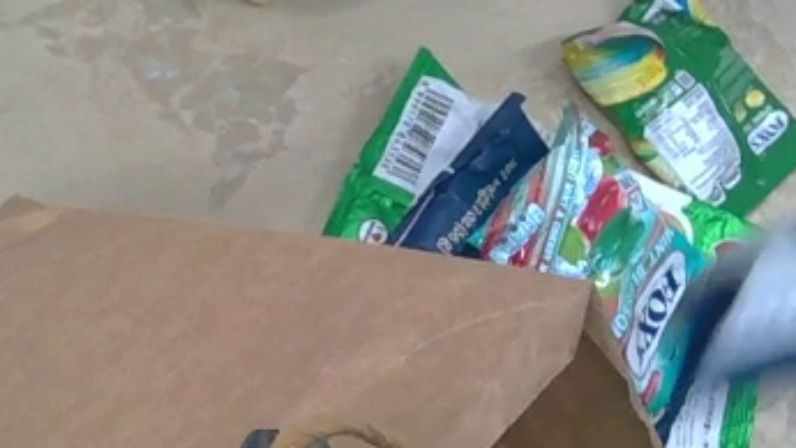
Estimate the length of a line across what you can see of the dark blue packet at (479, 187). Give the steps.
Real span ≈ 3.5 cm
Edges: (450, 164), (497, 202)
Apparent span = sqrt((497 - 450)^2 + (202 - 164)^2) = 60 px
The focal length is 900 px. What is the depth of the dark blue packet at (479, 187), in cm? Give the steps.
Distance from the camera = focal length * real span / apparent span = 900 * 3.5 / 60 = 52.5 cm
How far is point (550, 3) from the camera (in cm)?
64.9
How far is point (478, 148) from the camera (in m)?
0.54
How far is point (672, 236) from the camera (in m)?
0.56
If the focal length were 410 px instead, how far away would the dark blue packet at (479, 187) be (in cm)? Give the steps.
Distance from the camera = focal length * real span / apparent span = 410 * 3.5 / 60 = 23.9 cm
